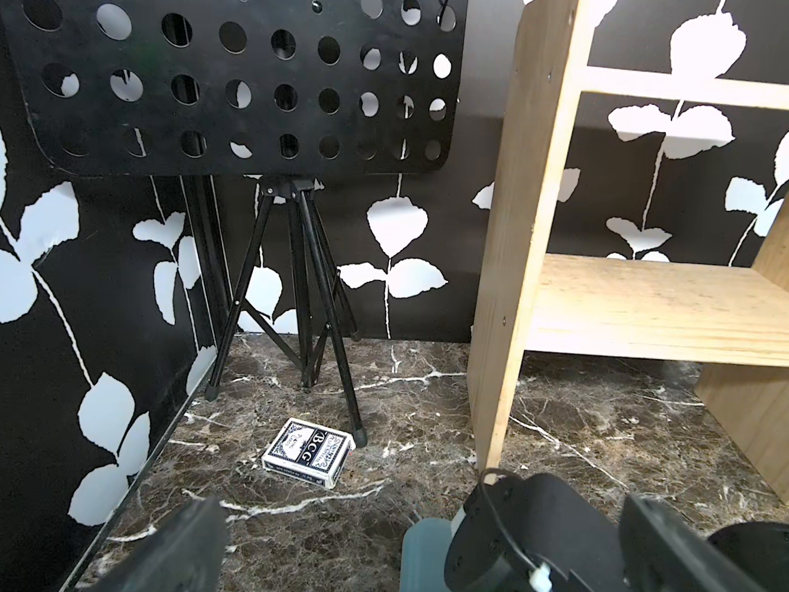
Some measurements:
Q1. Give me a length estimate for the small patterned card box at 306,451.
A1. About 3.7 inches, I think.

